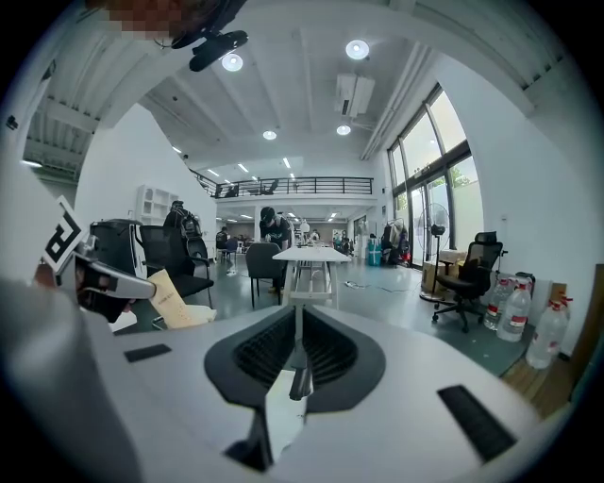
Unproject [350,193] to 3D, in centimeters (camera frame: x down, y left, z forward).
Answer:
(-178.2, -205.0, 550.1)

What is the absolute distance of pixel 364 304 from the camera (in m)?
1.695

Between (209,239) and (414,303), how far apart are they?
5.331m

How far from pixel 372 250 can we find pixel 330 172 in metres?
3.865

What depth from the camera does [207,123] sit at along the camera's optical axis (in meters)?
4.374

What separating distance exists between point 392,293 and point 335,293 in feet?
5.062

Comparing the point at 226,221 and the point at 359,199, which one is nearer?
the point at 359,199

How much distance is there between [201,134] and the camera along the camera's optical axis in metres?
4.929

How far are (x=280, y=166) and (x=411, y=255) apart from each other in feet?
21.952

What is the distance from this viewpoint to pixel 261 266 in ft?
5.012

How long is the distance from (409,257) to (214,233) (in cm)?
619.5

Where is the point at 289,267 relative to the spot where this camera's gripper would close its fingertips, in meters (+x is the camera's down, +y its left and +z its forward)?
(0.181, 0.080, 0.982)

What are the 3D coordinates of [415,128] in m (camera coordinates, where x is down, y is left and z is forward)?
(-3.087, -3.270, 2.765)

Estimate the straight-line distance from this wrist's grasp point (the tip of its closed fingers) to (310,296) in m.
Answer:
1.061

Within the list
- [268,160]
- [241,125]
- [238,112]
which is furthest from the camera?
[268,160]

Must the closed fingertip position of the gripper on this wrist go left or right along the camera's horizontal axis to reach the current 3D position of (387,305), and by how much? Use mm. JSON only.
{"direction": "right", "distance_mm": 1156}

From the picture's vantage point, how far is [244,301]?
1746mm

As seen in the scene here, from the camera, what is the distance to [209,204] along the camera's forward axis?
4270 mm

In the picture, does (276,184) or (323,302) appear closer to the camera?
(323,302)

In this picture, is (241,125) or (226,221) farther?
(226,221)

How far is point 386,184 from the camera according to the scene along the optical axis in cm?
450.7

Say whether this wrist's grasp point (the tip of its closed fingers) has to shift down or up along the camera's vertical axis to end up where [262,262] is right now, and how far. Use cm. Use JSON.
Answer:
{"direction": "down", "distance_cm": 22.7}

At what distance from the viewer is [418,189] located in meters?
3.138

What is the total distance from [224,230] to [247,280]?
293.5 cm

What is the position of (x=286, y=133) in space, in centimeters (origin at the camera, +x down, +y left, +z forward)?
(-454.3, 61.1, 539.1)

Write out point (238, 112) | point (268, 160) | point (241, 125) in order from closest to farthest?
point (238, 112) < point (241, 125) < point (268, 160)

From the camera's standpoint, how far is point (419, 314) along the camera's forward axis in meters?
1.256
